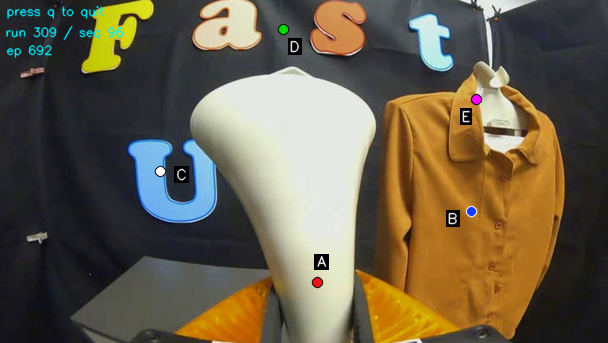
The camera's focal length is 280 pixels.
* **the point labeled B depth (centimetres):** 39
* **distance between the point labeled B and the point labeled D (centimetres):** 85
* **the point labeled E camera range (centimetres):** 38
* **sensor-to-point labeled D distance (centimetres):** 85
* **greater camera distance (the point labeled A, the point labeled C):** point labeled C
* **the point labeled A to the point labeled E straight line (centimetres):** 42
